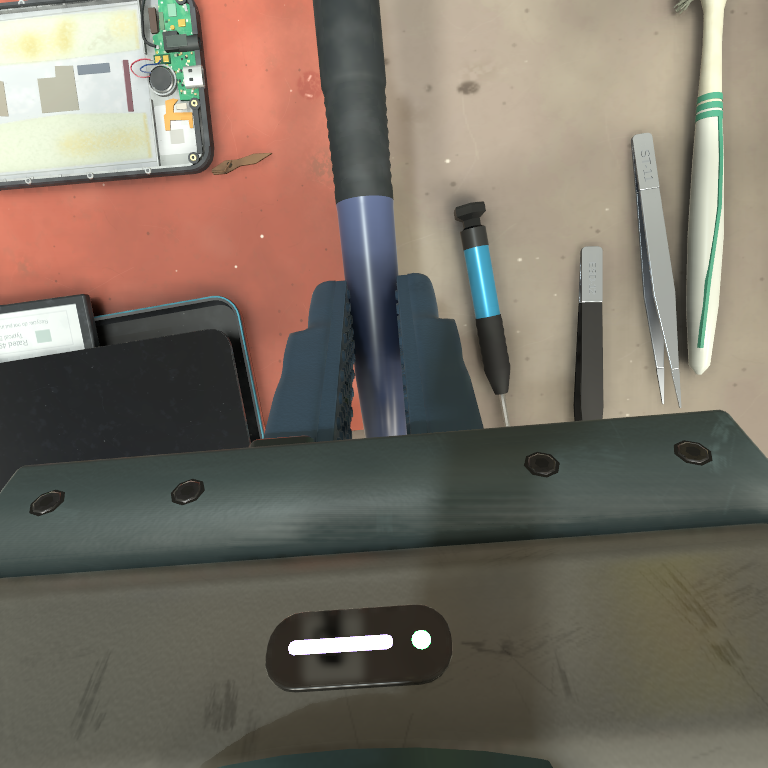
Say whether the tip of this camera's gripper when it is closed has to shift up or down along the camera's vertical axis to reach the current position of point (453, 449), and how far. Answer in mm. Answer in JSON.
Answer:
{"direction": "down", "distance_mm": 34}

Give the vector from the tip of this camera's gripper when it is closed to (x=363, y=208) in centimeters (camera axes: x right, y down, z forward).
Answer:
(-0.3, -2.6, -1.4)

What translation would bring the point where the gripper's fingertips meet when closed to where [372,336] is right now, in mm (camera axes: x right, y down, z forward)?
(0, 11, -10)

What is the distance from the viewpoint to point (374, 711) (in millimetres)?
48

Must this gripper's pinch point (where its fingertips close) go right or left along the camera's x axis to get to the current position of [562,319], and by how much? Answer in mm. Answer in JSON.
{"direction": "right", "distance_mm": 83}

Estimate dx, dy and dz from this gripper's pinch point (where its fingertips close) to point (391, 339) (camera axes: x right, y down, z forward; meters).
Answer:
(0.005, 0.011, -0.008)

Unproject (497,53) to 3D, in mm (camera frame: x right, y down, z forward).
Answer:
(48, -140, 217)

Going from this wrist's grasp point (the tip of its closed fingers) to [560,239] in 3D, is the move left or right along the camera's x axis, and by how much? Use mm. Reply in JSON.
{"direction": "right", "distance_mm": 81}

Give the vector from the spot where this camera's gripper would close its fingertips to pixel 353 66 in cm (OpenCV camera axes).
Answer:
(-0.6, -6.4, -1.9)

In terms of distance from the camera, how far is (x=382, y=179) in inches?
5.87

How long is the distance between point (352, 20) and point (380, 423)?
11.4 cm

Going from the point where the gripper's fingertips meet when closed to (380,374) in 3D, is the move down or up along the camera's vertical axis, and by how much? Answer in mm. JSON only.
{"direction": "down", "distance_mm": 22}

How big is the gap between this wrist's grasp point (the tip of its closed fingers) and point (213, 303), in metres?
0.101

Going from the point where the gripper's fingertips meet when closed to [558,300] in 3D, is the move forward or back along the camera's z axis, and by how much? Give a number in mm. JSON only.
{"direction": "forward", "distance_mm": 68}

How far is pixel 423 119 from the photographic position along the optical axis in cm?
22.1

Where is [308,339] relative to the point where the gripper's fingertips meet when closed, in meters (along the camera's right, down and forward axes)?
(-0.016, 0.014, -0.034)

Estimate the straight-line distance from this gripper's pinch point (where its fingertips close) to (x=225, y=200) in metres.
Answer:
0.109

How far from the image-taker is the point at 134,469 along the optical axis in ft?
0.256
